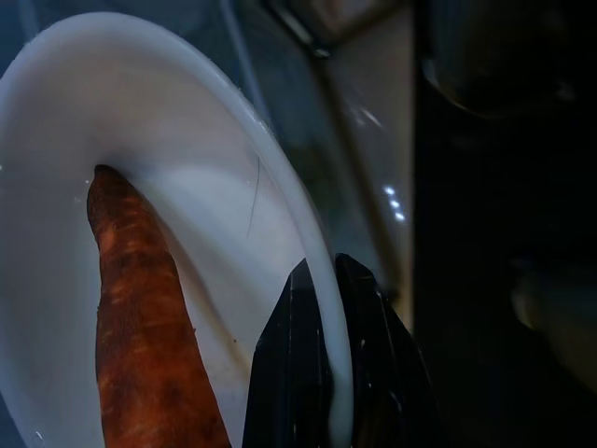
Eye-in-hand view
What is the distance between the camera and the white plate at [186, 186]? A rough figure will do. 13 cm.
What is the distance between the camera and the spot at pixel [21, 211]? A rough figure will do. 14 cm.
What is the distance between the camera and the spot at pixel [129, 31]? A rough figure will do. 8 cm.
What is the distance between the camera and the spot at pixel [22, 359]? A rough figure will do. 15 cm.
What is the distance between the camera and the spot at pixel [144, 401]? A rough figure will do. 9 cm.
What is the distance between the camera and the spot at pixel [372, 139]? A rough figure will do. 83 cm.
